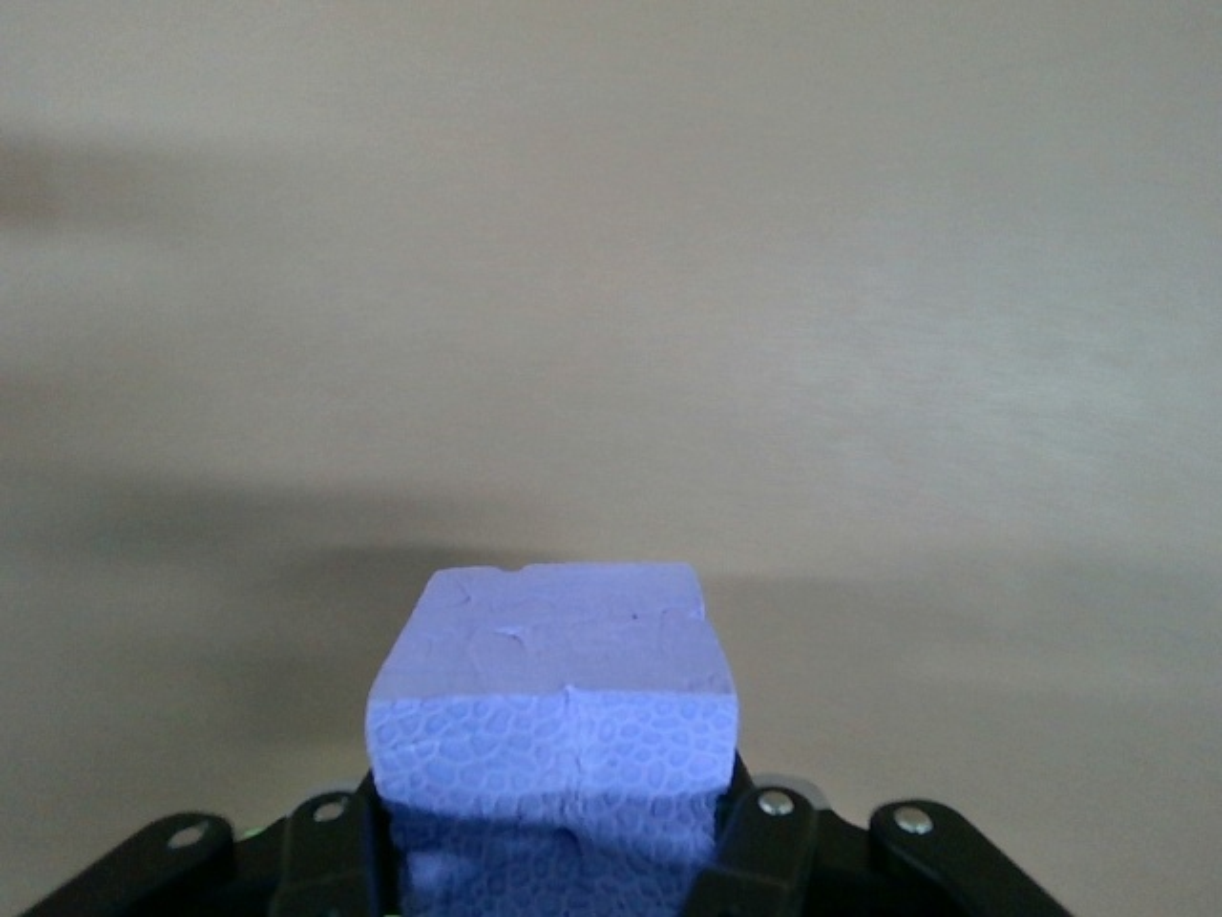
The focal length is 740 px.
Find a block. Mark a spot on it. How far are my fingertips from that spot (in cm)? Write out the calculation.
Where the fingertips would meet: pixel (567, 730), depth ≈ 16.4 cm
Block: pixel (554, 715), depth ≈ 10.9 cm
Ahead = object depth - fingertip depth = 10.9 - 16.4 = -5.5 cm
Right of the fingertips ≈ 0.2 cm
Down from the fingertips ≈ -2.2 cm
Distance = √(ahead² + right² + down²) = √((-5.5)² + 0.2² + (-2.2)²) = 5.9 cm
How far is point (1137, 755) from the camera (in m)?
0.274
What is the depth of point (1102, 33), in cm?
26.3
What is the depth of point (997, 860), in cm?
9.9
